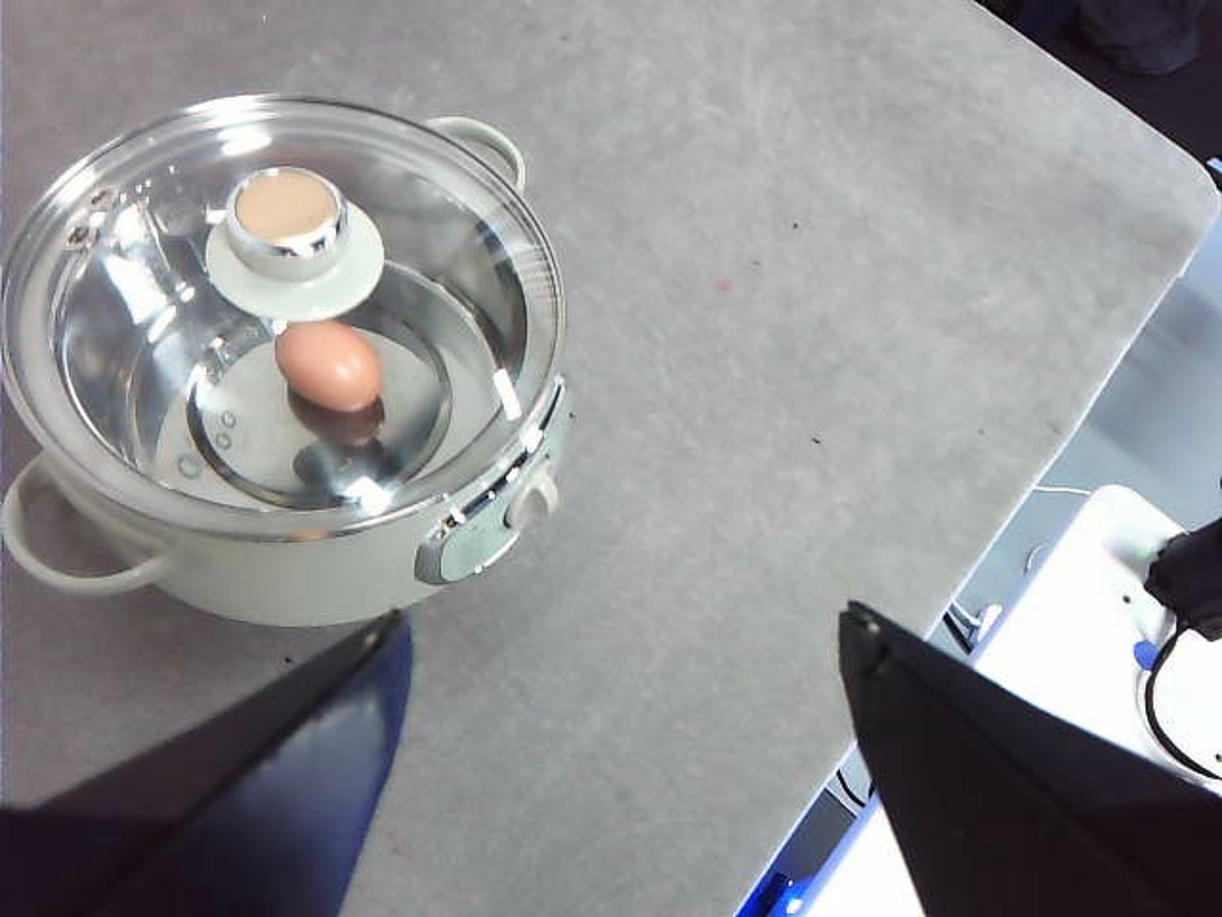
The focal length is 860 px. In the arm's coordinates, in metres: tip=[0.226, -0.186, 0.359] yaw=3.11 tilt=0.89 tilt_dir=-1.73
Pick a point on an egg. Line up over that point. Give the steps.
Egg: at (329, 363)
Going straight down, the gripper lands at: (516, 859)
Error right in the picture ≈ -0.111 m
Error up in the picture ≈ 0.217 m
Picture right, in the arm's axes = (cos(yaw), sin(yaw)) = (cos(3.11), sin(3.11)) = (-1.000, 0.032)
Picture up, in the arm's axes = (-sin(yaw), cos(yaw)) = (-0.032, -1.000)
Move = error right × picture right + error up × picture up = -0.111 × (-1.000, 0.032) + 0.217 × (-0.032, -1.000) = (0.104, -0.221) m
Goal = tip + move = (0.226, -0.186) + (0.104, -0.221) = (0.330, -0.407) m
Length of the move = √(0.104² + (-0.221)²) = 0.244 m
Lined up before moving (within 0.02 m)? 0.244 ≥ 0.02, so no
